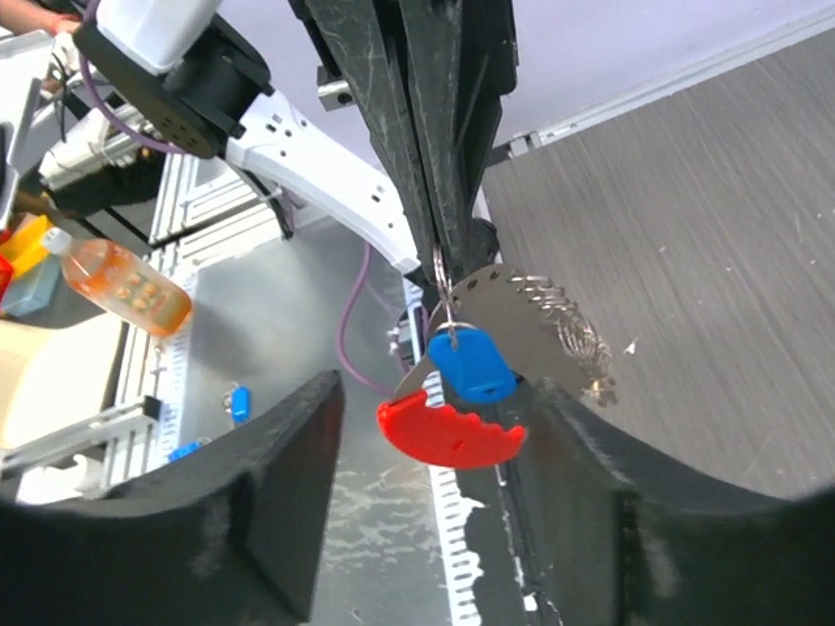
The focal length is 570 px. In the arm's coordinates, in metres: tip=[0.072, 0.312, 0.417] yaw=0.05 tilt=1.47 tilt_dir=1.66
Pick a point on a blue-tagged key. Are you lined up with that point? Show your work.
Blue-tagged key: at (465, 355)
Going straight down, the gripper lands at: (612, 594)
Gap right in the picture ≈ -0.002 m
Gap up in the picture ≈ 0.030 m
Picture right, in the arm's axes = (cos(yaw), sin(yaw)) = (cos(0.05), sin(0.05)) = (0.999, 0.050)
Picture up, in the arm's axes = (-sin(yaw), cos(yaw)) = (-0.050, 0.999)
Move = gap right × picture right + gap up × picture up = -0.002 × (0.999, 0.050) + 0.030 × (-0.050, 0.999) = (-0.003, 0.030) m
Target = tip + move = (0.072, 0.312) + (-0.003, 0.030) = (0.069, 0.342) m
Length of the move = √((-0.003)² + 0.030²) = 0.030 m
Lined up (within 0.02 m)? 0.030 ≥ 0.02, so no
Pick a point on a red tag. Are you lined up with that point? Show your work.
Red tag: at (445, 437)
Going straight down, the gripper lands at: (612, 594)
Gap right in the picture ≈ -0.026 m
Gap up in the picture ≈ 0.019 m
Picture right, in the arm's axes = (cos(yaw), sin(yaw)) = (cos(0.05), sin(0.05)) = (0.999, 0.050)
Picture up, in the arm's axes = (-sin(yaw), cos(yaw)) = (-0.050, 0.999)
Move = gap right × picture right + gap up × picture up = -0.026 × (0.999, 0.050) + 0.019 × (-0.050, 0.999) = (-0.027, 0.018) m
Target = tip + move = (0.072, 0.312) + (-0.027, 0.018) = (0.045, 0.330) m
Length of the move = √((-0.027)² + 0.018²) = 0.032 m
Lined up (within 0.02 m)? 0.032 ≥ 0.02, so no
